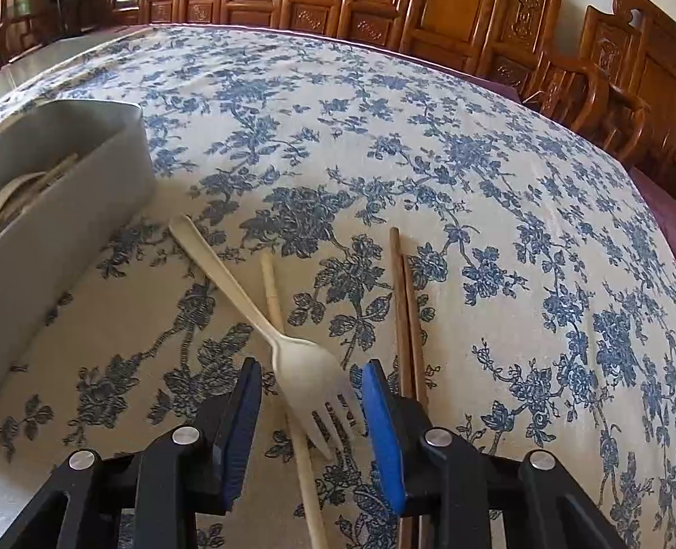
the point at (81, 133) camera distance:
18.9 centimeters
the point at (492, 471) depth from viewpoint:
6.9 centimeters
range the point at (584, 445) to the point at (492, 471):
11.9 centimeters
